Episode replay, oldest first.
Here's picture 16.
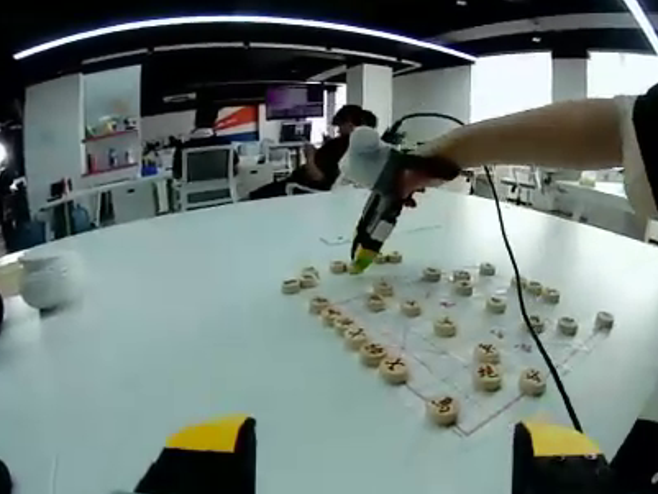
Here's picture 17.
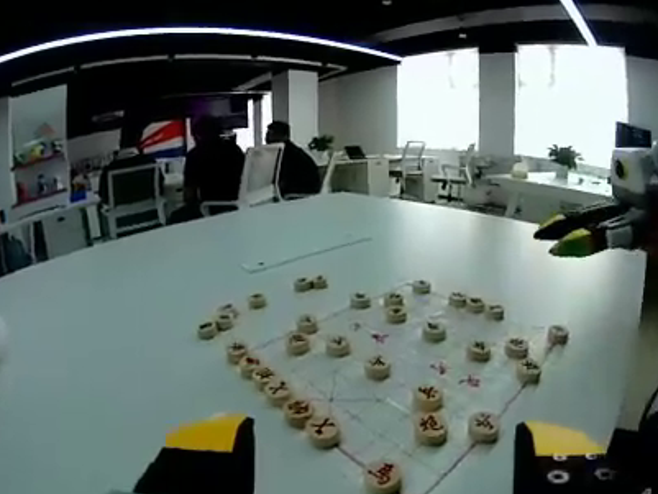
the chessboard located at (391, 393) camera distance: 0.29 m
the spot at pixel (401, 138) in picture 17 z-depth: 5.35 m
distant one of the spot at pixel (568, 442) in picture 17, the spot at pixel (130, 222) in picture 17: The spot at pixel (130, 222) in picture 17
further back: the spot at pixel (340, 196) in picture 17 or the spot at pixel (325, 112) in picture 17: The spot at pixel (325, 112) in picture 17
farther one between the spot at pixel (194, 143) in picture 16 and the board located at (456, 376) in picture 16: The spot at pixel (194, 143) in picture 16
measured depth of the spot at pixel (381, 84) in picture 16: 6.08 m
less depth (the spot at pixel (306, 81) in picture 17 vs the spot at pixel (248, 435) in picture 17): The spot at pixel (248, 435) in picture 17
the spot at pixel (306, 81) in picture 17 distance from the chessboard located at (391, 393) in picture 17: 6.44 m
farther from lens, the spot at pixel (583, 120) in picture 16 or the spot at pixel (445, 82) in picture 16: The spot at pixel (445, 82) in picture 16
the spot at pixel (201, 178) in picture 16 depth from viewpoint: 2.68 m
